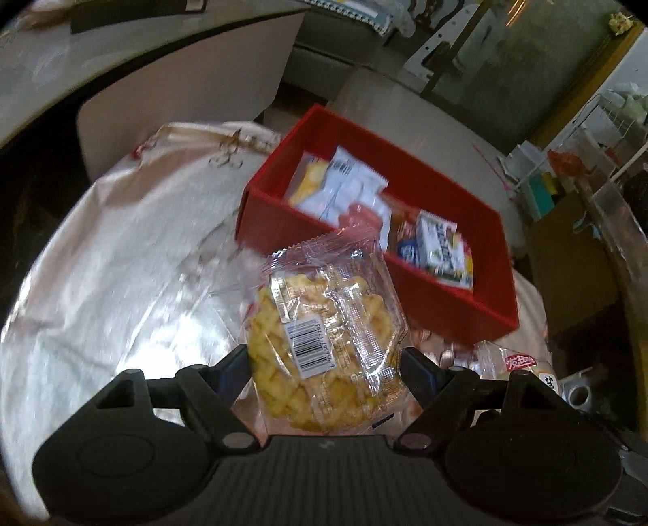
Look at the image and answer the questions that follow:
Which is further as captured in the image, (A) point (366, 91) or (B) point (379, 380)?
(A) point (366, 91)

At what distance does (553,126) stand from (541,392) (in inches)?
74.49

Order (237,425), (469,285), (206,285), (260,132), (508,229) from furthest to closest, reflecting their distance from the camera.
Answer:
(508,229) → (260,132) → (469,285) → (206,285) → (237,425)

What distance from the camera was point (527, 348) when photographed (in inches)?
13.88

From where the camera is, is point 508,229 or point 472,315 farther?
point 508,229

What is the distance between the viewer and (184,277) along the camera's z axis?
0.754 feet

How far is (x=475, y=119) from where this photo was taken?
149.6 cm

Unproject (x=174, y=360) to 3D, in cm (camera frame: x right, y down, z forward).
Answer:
(-11.2, 5.9, 19.8)

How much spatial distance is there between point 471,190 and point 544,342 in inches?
34.49

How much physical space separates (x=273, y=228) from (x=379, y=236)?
0.348 ft

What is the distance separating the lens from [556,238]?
695 millimetres

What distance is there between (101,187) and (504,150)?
203.6 centimetres

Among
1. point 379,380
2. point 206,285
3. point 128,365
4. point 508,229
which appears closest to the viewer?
point 379,380

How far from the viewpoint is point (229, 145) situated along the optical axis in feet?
1.040

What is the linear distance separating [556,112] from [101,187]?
2010 mm

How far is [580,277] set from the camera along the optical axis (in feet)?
1.863

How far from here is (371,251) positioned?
16.0cm

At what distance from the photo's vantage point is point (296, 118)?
2.863 ft

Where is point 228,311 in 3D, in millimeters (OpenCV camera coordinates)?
(-78, 24, 232)

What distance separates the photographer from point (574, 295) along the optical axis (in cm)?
57.3

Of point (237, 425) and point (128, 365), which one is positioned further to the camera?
point (128, 365)

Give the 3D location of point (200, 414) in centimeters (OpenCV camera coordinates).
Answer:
(-3.3, 3.5, 6.8)

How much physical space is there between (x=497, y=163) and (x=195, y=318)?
172.7 centimetres
